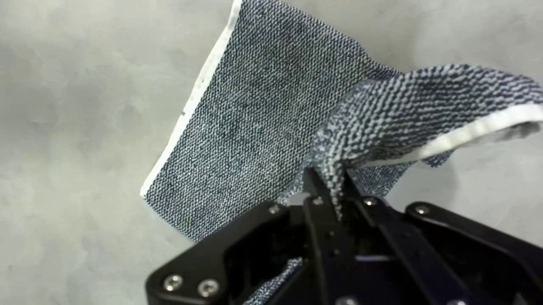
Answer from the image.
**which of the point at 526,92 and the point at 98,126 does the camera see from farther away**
point at 98,126

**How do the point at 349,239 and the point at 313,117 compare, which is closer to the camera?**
point at 349,239

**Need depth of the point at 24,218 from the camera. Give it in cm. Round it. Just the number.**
36

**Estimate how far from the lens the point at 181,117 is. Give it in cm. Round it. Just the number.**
33

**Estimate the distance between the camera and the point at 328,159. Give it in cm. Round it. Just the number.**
17

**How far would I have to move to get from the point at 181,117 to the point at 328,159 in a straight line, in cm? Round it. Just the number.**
21

